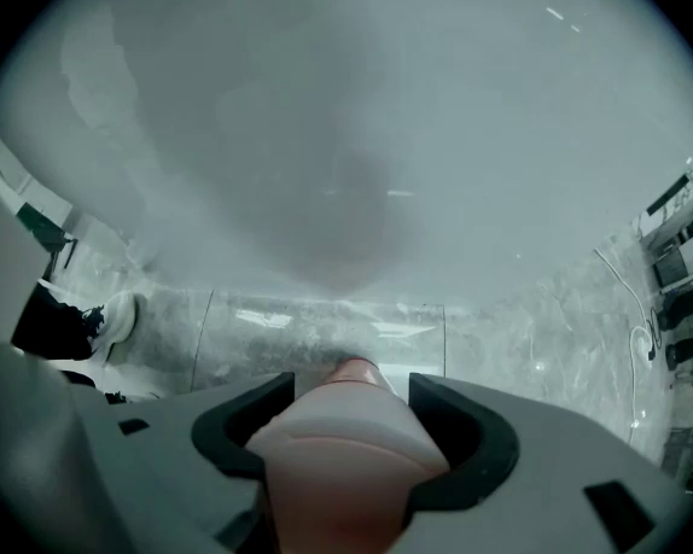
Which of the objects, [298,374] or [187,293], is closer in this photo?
[298,374]

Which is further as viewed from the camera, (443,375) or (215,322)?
(215,322)

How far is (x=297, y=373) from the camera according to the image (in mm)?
236

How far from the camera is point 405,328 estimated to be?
0.833ft

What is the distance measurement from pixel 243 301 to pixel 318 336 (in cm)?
14.5

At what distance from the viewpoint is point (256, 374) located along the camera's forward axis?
0.24 meters

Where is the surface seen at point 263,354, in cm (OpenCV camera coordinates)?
(-12.6, 11.6, 25.0)

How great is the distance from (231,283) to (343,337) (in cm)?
20.2

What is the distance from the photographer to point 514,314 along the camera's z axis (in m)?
0.25

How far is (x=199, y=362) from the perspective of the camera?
0.25m

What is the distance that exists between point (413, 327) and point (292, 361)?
183 millimetres

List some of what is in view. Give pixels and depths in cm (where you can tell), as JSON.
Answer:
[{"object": "grey marble floor", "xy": [325, 319], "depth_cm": 26.7}, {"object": "white shoe", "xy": [120, 319]}, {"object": "pink bottle", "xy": [342, 483]}]

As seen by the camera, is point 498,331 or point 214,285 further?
point 214,285

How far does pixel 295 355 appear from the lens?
0.812ft

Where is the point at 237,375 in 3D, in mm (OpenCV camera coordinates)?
(-171, 152, 238)

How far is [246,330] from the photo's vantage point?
0.876 ft

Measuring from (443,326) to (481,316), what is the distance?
0.234 ft

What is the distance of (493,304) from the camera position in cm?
25.6
